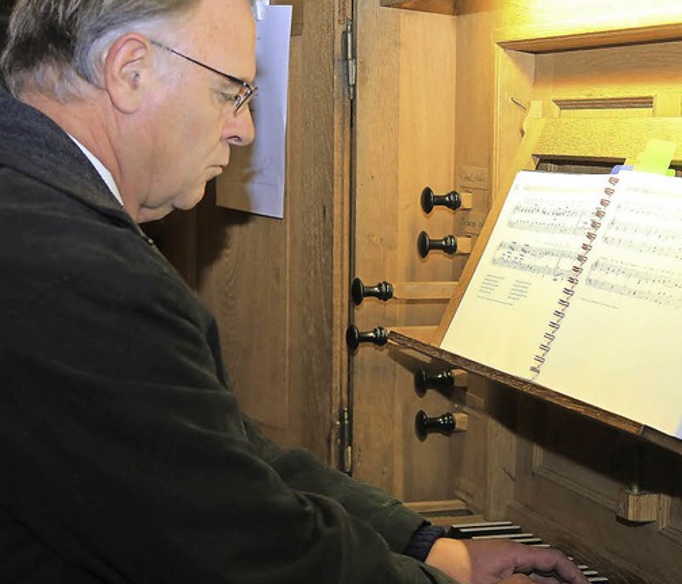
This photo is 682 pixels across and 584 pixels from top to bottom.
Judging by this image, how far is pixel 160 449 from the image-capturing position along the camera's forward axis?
1253mm

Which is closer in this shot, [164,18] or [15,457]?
[15,457]

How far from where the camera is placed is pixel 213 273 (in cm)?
286

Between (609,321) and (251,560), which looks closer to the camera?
(251,560)

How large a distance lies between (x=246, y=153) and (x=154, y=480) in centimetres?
152

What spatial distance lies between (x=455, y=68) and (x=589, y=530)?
955mm

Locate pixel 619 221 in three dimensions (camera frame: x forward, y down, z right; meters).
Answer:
(1.84, -0.11, 0.42)

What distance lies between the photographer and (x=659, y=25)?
185cm

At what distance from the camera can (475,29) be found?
2410mm

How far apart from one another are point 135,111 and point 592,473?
1080mm

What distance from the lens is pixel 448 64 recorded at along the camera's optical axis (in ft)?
8.20

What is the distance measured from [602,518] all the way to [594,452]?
11 centimetres

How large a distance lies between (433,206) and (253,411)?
0.64 m

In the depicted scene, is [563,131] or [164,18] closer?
[164,18]

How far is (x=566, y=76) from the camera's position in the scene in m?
2.20

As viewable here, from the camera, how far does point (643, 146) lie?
6.23 ft

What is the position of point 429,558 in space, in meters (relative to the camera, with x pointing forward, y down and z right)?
(1.78, 0.38, 0.13)

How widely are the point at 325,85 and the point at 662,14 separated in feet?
2.52

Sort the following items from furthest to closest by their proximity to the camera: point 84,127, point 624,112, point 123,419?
1. point 624,112
2. point 84,127
3. point 123,419

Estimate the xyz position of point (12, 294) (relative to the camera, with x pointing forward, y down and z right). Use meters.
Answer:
(1.26, 0.00, -0.33)

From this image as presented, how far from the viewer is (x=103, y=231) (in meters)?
1.32

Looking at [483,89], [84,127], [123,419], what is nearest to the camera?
[123,419]

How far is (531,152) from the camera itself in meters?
2.17
